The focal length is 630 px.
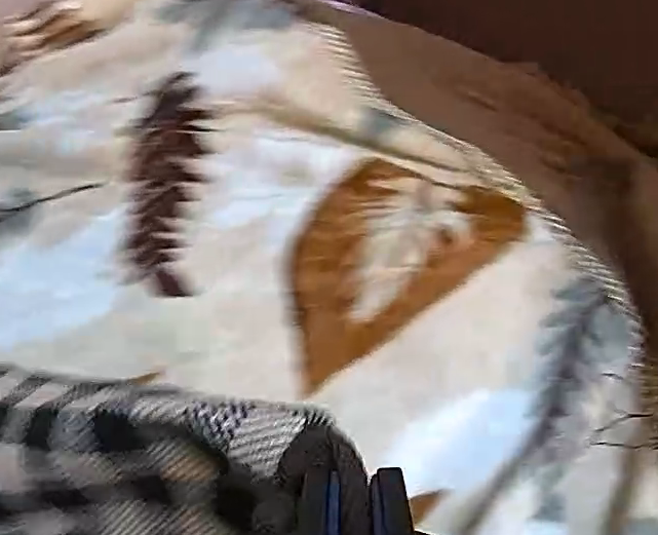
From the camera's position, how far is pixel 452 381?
284 mm

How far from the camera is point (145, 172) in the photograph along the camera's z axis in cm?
39.1

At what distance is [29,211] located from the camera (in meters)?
0.38

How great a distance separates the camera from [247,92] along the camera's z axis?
41.2 cm

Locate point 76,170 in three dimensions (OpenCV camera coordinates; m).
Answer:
(-0.169, -0.067, 0.396)

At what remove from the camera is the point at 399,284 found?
1.057 ft

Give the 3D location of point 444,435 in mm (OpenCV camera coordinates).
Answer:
(50, 73, 264)

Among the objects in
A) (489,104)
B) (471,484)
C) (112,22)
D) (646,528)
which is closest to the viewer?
(646,528)

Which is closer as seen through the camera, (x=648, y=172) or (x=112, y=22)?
(x=648, y=172)

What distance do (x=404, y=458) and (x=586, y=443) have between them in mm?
81

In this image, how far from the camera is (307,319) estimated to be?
1.032ft

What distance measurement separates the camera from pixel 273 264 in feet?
1.12

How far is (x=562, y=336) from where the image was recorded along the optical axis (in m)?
0.29

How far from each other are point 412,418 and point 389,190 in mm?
150

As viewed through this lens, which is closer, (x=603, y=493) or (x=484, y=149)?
(x=603, y=493)

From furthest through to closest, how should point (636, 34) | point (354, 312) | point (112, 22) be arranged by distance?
point (112, 22)
point (636, 34)
point (354, 312)

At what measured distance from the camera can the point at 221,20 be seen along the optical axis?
44.6cm

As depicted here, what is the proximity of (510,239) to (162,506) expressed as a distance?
24.6cm

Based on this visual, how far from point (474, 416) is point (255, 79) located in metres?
0.27

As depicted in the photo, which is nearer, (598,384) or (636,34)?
(598,384)

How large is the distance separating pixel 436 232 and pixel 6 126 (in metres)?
0.33

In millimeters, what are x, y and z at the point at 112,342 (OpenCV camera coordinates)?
(-109, 36, 302)
